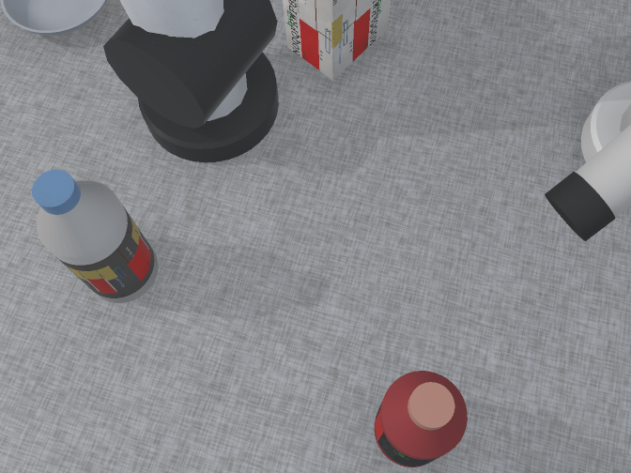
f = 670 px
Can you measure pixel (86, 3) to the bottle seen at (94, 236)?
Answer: approximately 37.2 cm
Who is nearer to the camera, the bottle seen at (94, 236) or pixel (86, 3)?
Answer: the bottle seen at (94, 236)
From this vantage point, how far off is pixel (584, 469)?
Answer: approximately 55.5 cm
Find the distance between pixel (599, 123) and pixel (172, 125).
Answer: approximately 41.5 cm
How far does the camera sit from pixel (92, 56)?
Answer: approximately 73.1 cm
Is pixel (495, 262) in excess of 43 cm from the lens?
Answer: yes
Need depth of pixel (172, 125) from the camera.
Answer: approximately 65.4 cm
